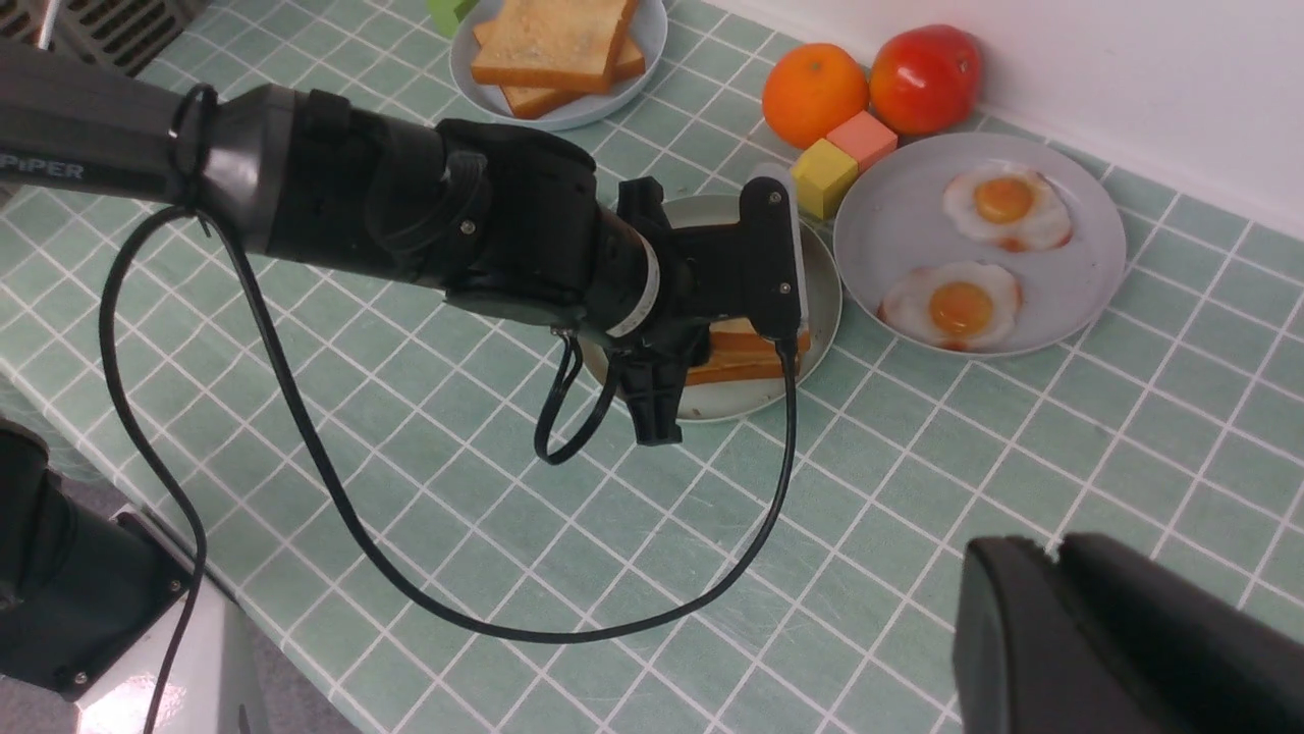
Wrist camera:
I'm wondering whether the fried egg seen at 953,304 is less wide than 40 mm. True or false?
false
Find the distance between the fried egg seen at 953,304 and the camera. I need it in millimeters. A rough figure will do.
around 616 mm
